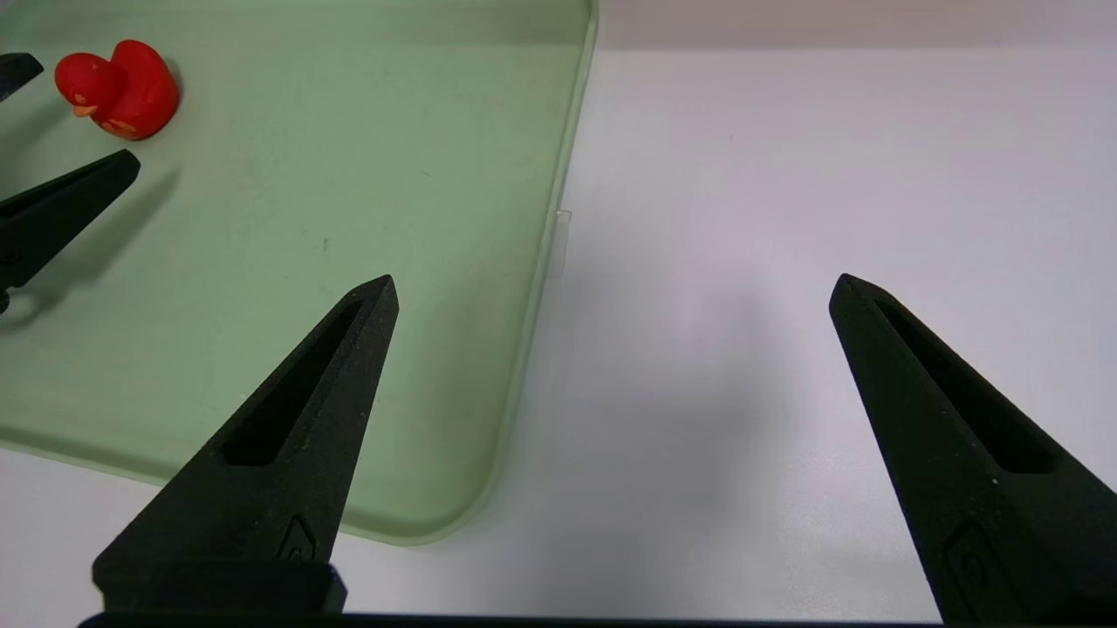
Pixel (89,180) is 0.044m above the table.
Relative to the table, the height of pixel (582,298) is 0.000m.
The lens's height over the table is 0.211m.
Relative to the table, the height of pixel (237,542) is 0.153m.
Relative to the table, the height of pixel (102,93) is 0.033m.
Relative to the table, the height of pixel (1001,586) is 0.127m.
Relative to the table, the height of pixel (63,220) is 0.041m.
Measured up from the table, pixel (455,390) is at 0.000m.
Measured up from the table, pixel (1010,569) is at 0.129m.
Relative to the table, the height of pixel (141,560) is 0.157m.
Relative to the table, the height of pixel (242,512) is 0.151m.
